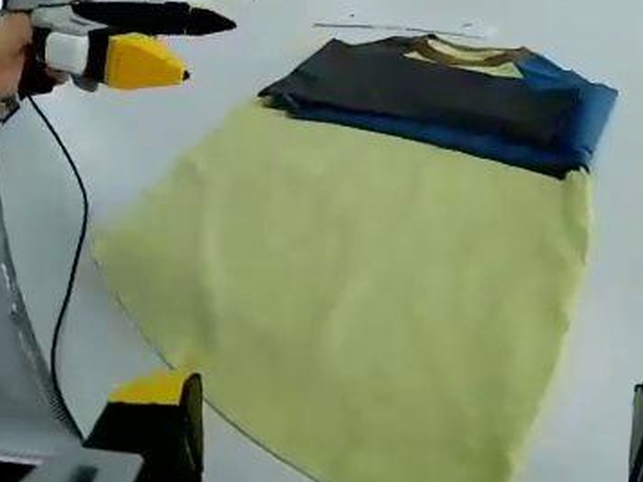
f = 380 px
distance from camera to the point at [407, 336]?
Answer: 18.7 centimetres
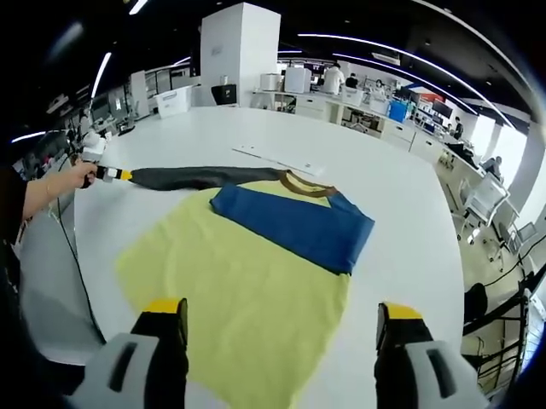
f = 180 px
distance from camera to the point at [273, 169]?
Answer: 44.3 centimetres
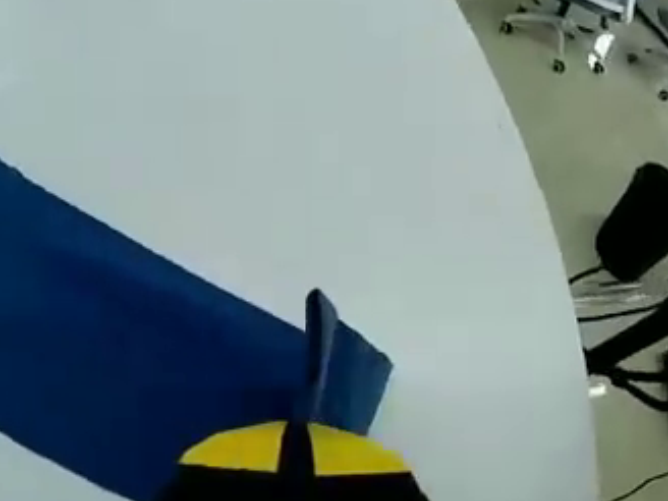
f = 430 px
distance from camera to the point at [80, 361]?
Answer: 18.1 centimetres
